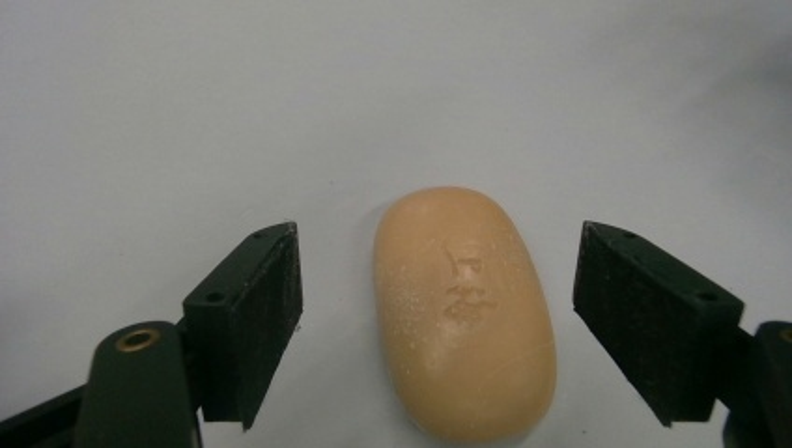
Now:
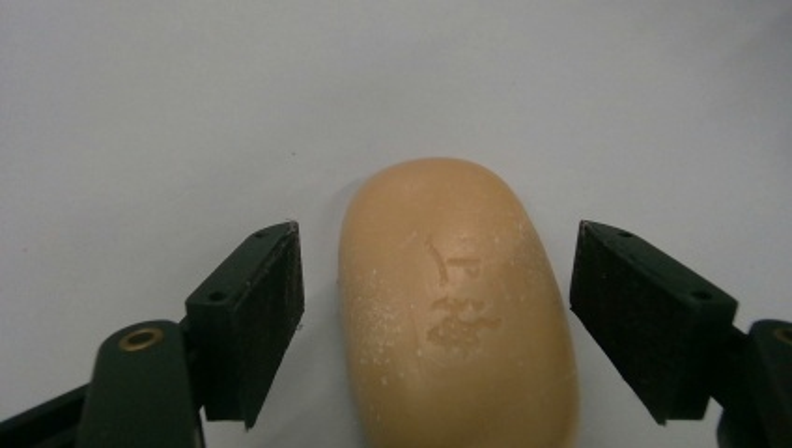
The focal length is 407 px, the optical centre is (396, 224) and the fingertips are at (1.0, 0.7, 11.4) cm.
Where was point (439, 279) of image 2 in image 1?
[451, 273]
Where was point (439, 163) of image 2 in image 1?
[449, 189]
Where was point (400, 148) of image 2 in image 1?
[416, 179]
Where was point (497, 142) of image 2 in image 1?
[493, 175]
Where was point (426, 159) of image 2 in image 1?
[439, 187]
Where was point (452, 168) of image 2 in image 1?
[459, 194]
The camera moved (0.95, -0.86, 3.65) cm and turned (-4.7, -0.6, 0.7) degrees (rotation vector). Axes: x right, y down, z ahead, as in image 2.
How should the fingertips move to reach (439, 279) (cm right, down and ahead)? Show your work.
Same point in image 1: (451, 273)
Lens distortion: small
Without the rotation = (451, 273) rotated by (4.7, 0.6, -0.7) degrees = (455, 239)
Parallax in y = 239 - 279 = -40 px
Pixels from centre = 239 - 224 = 15 px
Depth = (focal length * move down - pixels from centre * move ahead) / parallax = (407 * (-0.86) - 15 * 3.65) / (-40) = (-350.02 - 54.75) / (-40) = -404.77 / (-40) = 10.1 cm
Right of the camera = (x - centre x) * depth / focal length = (439 - 396) * 10.1 / 407 = 1.1 cm
Down from the camera = (y - centre y) * depth / focal length = (279 - 224) * 10.1 / 407 = 1.4 cm
Offset = (right, down, depth) - fingertips = (1.1, 1.4, 10.1) - (1.0, 0.7, 11.4) = (0.1, 0.7, -1.3) cm
Is that point where the fingertips would close? yes
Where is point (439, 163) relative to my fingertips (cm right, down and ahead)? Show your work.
Same point in image 1: (449, 189)
Lens distortion: small
Without the rotation = (449, 189) rotated by (4.7, 0.6, -0.7) degrees = (453, 154)
Parallax in x = 453 - 439 = 14 px
Pixels from centre = 453 - 396 = 57 px
Depth = (focal length * move right - pixels from centre * move ahead) / parallax = (407 * 0.95 - 57 * 3.65) / 14 = (386.65 - 208.05) / 14 = 178.6 / 14 = 12.8 cm
Right of the camera = (x - centre x) * depth / focal length = (439 - 396) * 12.8 / 407 = 1.4 cm
Down from the camera = (y - centre y) * depth / focal length = (163 - 224) * 12.8 / 407 = -1.9 cm
Offset = (right, down, depth) - fingertips = (1.4, -1.9, 12.8) - (1.0, 0.7, 11.4) = (0.4, -2.6, 1.4) cm
Is that point where the fingertips would close? no
